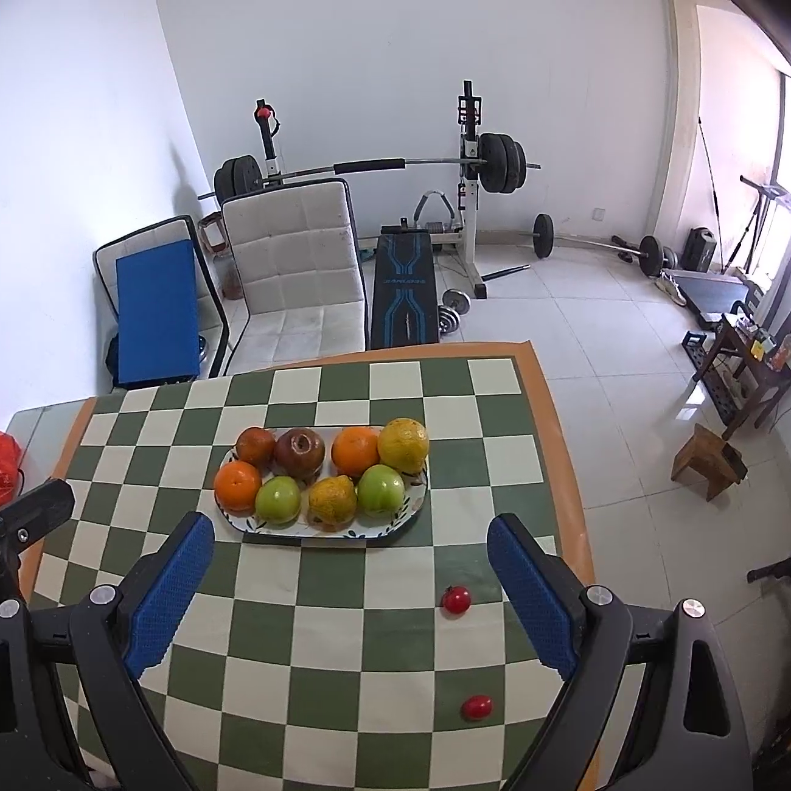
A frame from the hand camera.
Q1. Is the green apple at (380, 487) at a larger or smaller distance from the camera than the blue cushion at (157, 281)? Say farther or closer.
A1. closer

Q2. If the robot picked up the green apple at (380, 487), would it need to carry it left or right to reach the blue cushion at (157, 281)?
A2. left

Q3. If you use the oval plate at (363, 526) as a reference, is the blue cushion at (157, 281) on the left or the right in the photo?
A3. left

Q4. Is the measured width of the green apple at (380, 487) below 4 cm? Return a boolean.
A4. false

Q5. To get to the oval plate at (363, 526), does the blue cushion at (157, 281) need to travel up or down in the frame?
A5. down

